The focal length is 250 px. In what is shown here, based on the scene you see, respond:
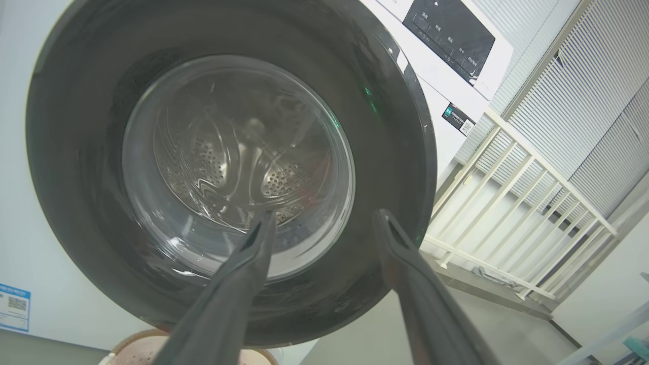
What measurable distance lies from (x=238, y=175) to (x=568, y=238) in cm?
270.5

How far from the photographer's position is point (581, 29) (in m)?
1.318

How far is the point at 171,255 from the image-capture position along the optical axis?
0.377 meters

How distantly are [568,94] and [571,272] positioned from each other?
159.3 cm

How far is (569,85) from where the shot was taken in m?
1.461

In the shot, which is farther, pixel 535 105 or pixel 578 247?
pixel 578 247

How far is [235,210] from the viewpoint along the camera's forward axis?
0.435 metres

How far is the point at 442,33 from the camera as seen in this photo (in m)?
0.349

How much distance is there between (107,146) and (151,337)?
340mm

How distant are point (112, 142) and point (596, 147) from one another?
266.9 cm

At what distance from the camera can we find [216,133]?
1.258 ft

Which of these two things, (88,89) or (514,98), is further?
(514,98)

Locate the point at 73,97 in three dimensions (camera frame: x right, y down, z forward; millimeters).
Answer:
(-289, -113, 262)

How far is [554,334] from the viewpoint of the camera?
195.7 centimetres

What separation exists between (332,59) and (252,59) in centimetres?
10.6

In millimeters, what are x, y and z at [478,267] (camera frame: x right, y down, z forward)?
(1216, 572, 1967)

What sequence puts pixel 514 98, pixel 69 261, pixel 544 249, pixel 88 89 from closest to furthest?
pixel 88 89 → pixel 69 261 → pixel 514 98 → pixel 544 249

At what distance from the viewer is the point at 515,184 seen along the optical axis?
66.59 inches

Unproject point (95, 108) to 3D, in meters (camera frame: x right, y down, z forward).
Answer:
(-0.280, -0.106, 0.282)

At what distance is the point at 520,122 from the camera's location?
59.19 inches

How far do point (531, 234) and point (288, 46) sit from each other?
2.349 metres

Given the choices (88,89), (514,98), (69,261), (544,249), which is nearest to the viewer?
(88,89)
